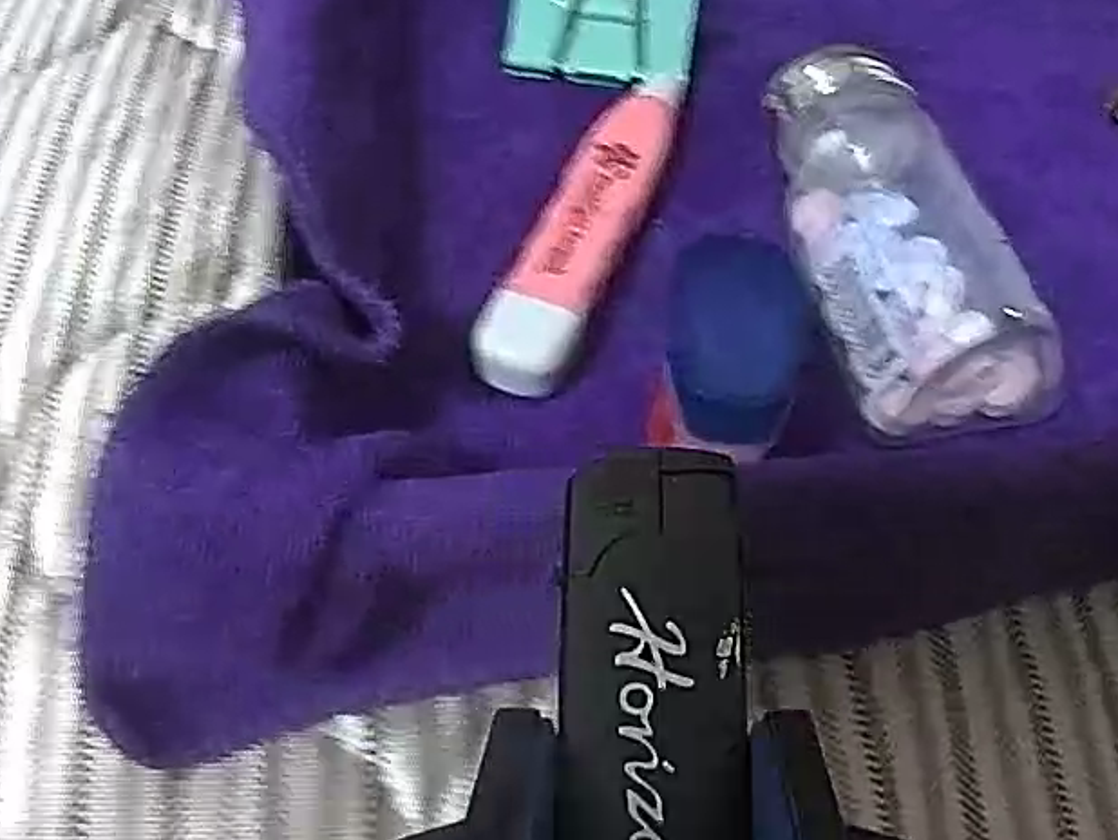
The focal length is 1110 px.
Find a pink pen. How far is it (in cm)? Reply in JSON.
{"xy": [587, 238], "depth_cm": 20.5}
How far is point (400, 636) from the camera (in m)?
0.158
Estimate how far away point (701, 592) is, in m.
0.127
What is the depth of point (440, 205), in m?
0.220
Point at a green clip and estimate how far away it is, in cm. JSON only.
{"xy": [605, 20], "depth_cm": 24.1}
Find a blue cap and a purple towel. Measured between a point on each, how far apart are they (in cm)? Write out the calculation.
Blue cap: at (735, 337), depth ≈ 16.7 cm
Purple towel: at (1030, 473), depth ≈ 16.4 cm
Gap in the image plane ≈ 5.0 cm
Depth gap = 16.7 - 16.4 = 0.3 cm
Distance = √(gap in the image plane² + depth gap²) = √(5.0² + 0.3²) = 5.0 cm
